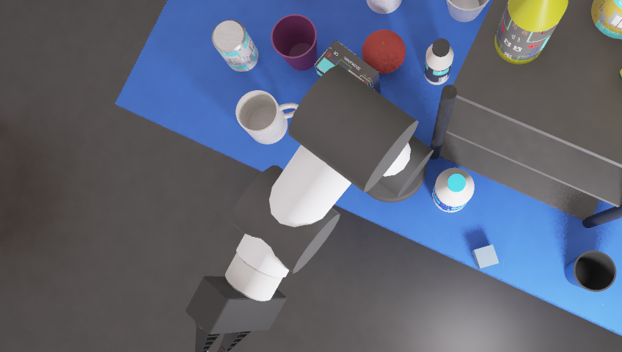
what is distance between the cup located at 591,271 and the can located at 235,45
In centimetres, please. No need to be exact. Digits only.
77
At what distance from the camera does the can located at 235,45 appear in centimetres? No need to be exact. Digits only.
126
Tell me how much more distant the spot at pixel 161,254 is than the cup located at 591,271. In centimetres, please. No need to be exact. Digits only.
83
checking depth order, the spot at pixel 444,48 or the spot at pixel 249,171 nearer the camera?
spot at pixel 444,48
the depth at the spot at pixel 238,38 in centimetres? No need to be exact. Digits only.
126
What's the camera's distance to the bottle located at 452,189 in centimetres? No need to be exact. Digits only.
114
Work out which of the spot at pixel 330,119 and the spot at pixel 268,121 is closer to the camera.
spot at pixel 330,119
